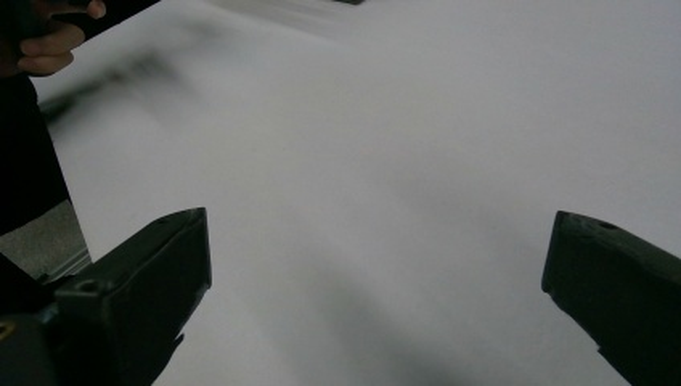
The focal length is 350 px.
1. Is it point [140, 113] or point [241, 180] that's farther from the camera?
point [140, 113]
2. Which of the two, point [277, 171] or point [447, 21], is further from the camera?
point [447, 21]
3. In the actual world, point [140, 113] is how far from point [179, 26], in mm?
approximately 164 millimetres
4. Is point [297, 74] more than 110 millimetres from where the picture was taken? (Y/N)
Y
